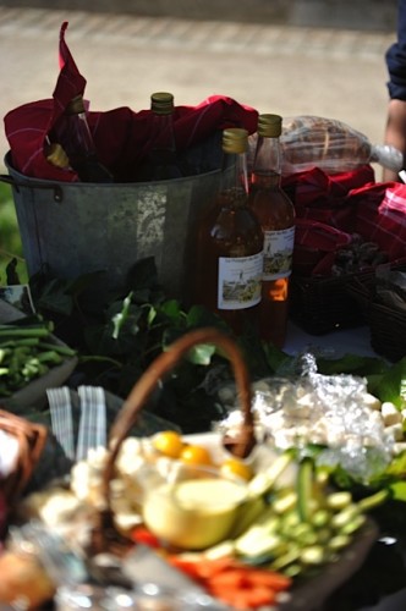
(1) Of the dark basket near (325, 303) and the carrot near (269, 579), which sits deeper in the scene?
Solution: dark basket
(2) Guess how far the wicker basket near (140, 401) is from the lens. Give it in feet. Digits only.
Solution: 4.5
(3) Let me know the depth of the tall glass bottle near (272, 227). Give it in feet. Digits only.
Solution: 6.3
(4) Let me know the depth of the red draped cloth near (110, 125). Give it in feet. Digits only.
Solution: 6.6
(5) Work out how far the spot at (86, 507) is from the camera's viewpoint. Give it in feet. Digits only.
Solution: 4.7
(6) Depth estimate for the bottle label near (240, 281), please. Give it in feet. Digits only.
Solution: 6.1
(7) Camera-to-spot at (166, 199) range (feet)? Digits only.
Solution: 6.1
